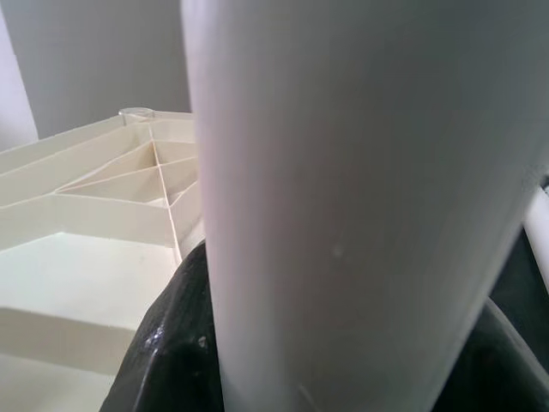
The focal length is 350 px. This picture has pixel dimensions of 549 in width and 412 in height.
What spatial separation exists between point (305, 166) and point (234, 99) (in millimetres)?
14

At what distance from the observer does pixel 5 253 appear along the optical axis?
223 mm

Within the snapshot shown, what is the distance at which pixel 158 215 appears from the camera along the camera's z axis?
0.788 ft

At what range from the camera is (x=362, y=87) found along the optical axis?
0.043m

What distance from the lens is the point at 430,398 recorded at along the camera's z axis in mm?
61

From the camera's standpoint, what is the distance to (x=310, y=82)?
0.144 feet

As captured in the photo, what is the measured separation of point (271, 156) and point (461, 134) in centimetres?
2.6

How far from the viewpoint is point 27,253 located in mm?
226

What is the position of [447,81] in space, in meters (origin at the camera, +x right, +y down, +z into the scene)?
(0.021, -0.015, 0.042)

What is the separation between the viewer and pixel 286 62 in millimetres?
44

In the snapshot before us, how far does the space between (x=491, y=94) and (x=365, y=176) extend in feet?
0.060

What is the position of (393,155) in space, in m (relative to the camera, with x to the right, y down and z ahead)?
(0.016, -0.006, 0.046)

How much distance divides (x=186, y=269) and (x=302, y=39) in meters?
0.046

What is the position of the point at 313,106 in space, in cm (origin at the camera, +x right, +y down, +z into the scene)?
(0.5, -1.2, 4.5)

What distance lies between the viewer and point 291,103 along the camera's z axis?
0.150 feet

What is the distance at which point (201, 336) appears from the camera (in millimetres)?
57
